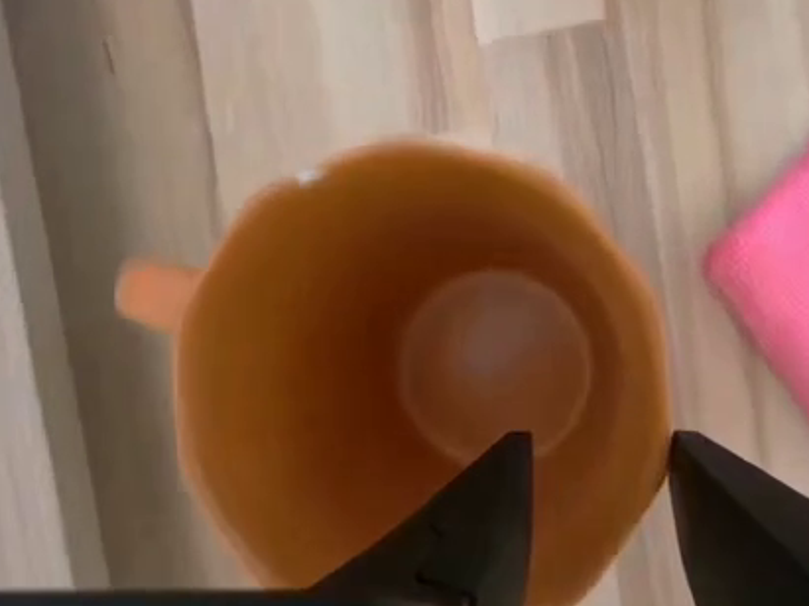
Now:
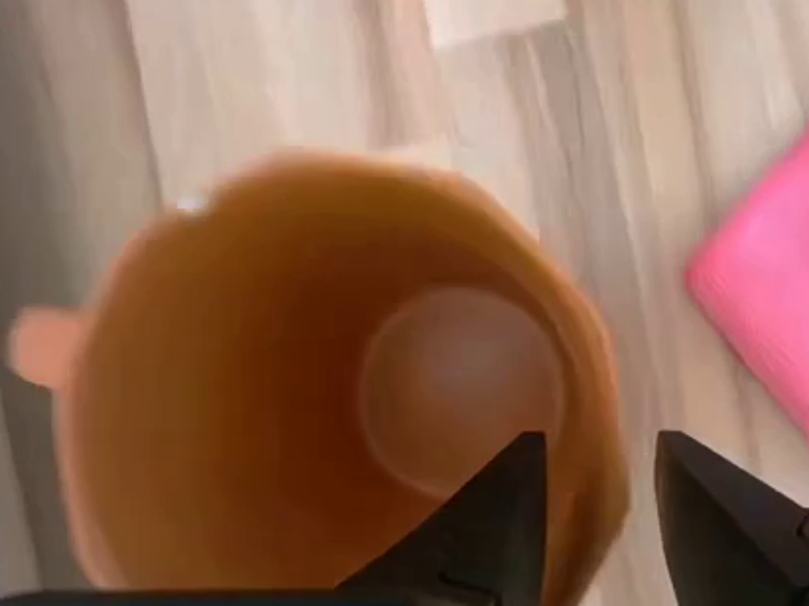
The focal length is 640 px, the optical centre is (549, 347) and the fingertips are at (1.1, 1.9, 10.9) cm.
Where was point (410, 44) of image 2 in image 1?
[457, 37]
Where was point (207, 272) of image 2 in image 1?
[297, 239]
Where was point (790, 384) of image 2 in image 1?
[797, 367]
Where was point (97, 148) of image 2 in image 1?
[156, 127]
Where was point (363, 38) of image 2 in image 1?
[413, 31]
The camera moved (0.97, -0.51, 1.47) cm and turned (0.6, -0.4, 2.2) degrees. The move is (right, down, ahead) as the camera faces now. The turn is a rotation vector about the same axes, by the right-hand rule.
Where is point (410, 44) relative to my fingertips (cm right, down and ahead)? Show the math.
Match in image 1: (457, 37)
Lens distortion: small
With the camera's turn undone = (457, 37) rotated by (-0.6, 0.4, -2.2) degrees = (450, 49)
Parallax in x = 450 - 410 = 40 px
Pixels from centre = 450 - 549 = -99 px
Depth = (focal length · move right - pixels from centre · move ahead) / parallax = (640 · 0.97 - (-99) · 1.47) / 40 = (620.8 - (-145.53)) / 40 = 766.33 / 40 = 19.2 cm
Right of the camera = (x - centre x) · depth / focal length = (410 - 549) · 19.2 / 640 = -4.2 cm
Down from the camera = (y - centre y) · depth / focal length = (44 - 347) · 19.2 / 640 = -9.1 cm
From the fingertips = (right, down, depth) - fingertips = (-4.2, -9.1, 19.2) - (1.1, 1.9, 10.9) = (-5.3, -11.0, 8.3) cm
Between the fingers? no
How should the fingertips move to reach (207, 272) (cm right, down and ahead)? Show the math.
Match in image 1: (297, 239)
Lens distortion: small
With the camera's turn undone = (297, 239) rotated by (-0.6, 0.4, -2.2) degrees = (299, 256)
Parallax in x = 299 - 207 = 92 px
Pixels from centre = 299 - 549 = -250 px
Depth = (focal length · move right - pixels from centre · move ahead) / parallax = (640 · 0.97 - (-250) · 1.47) / 92 = (620.8 - (-367.5)) / 92 = 988.3 / 92 = 10.7 cm
Right of the camera = (x - centre x) · depth / focal length = (207 - 549) · 10.7 / 640 = -5.7 cm
Down from the camera = (y - centre y) · depth / focal length = (272 - 347) · 10.7 / 640 = -1.3 cm
From the fingertips = (right, down, depth) - fingertips = (-5.7, -1.3, 10.7) - (1.1, 1.9, 10.9) = (-6.8, -3.2, -0.2) cm
Between the fingers? no
